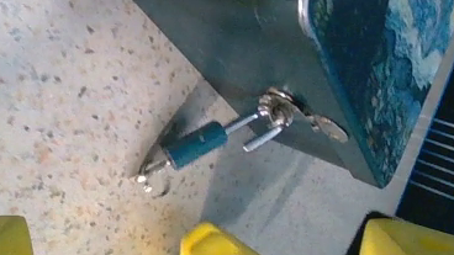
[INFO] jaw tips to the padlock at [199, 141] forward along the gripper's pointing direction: 9 cm
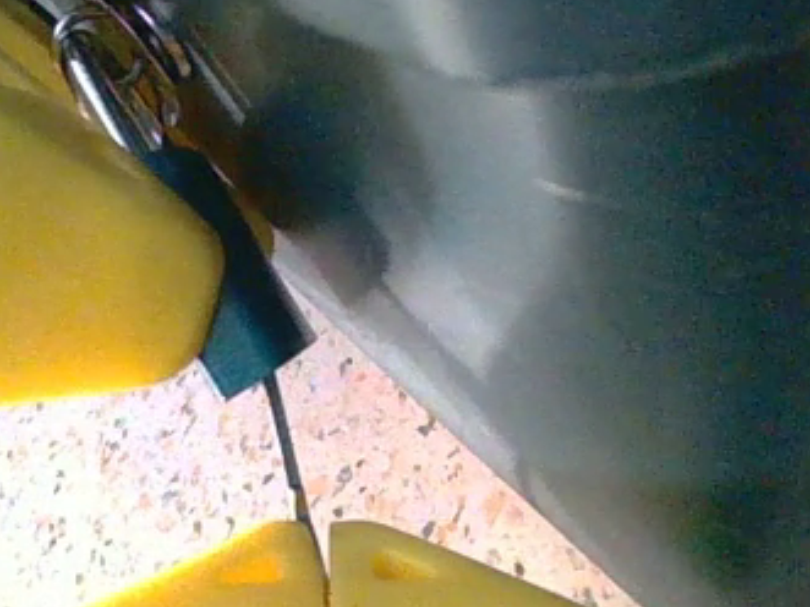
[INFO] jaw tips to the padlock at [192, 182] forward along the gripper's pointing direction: 2 cm
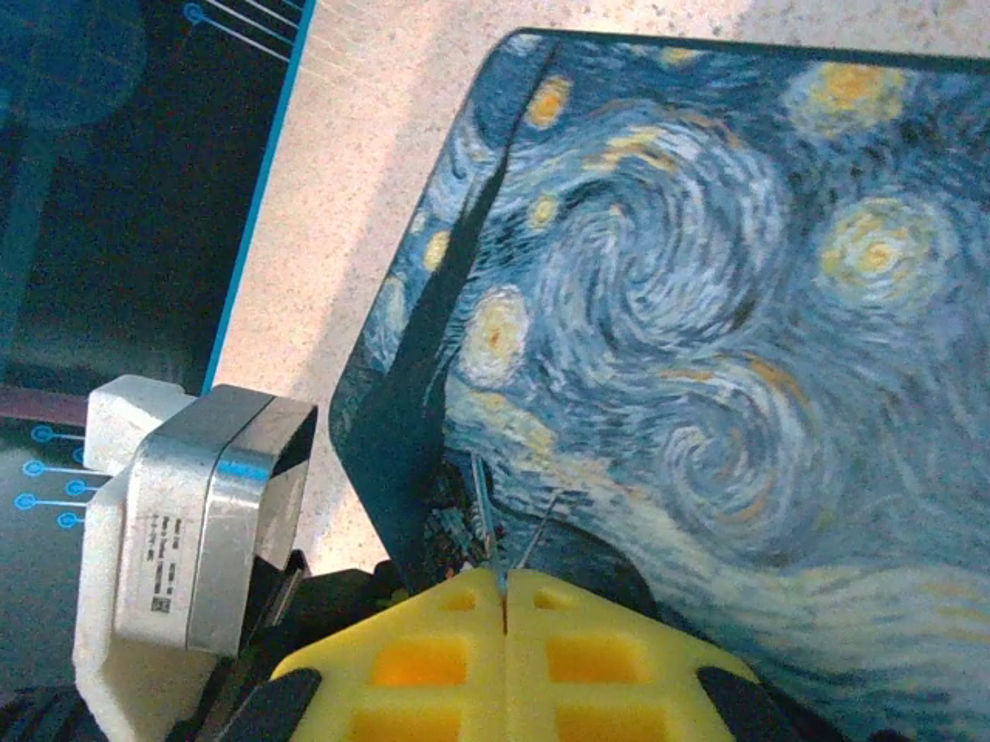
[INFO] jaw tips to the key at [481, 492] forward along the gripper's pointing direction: 4 cm
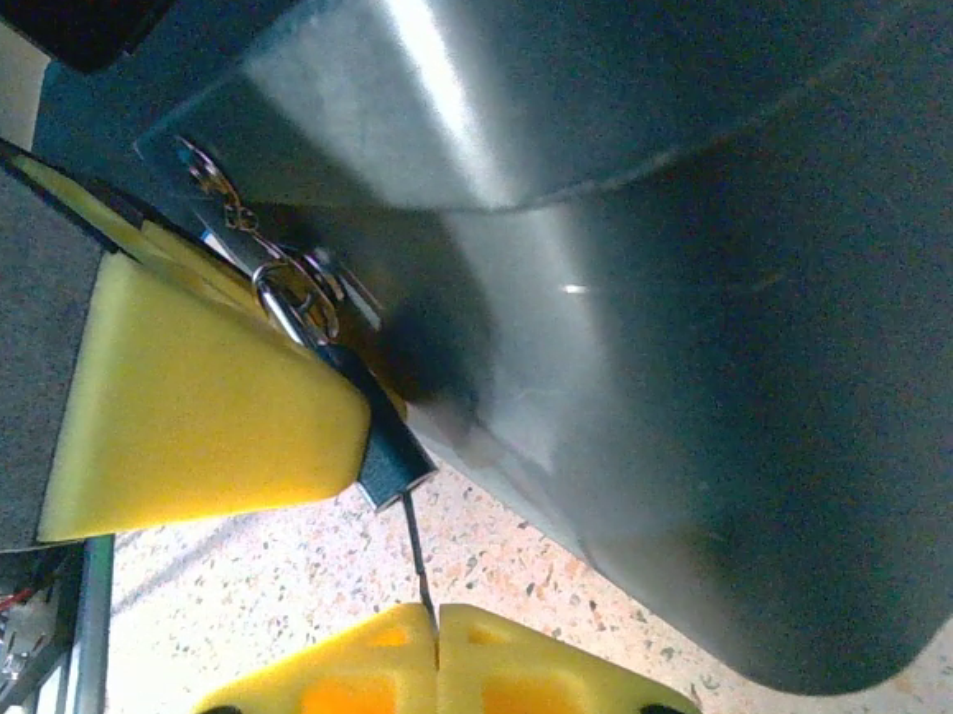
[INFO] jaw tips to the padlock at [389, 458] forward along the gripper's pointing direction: 1 cm
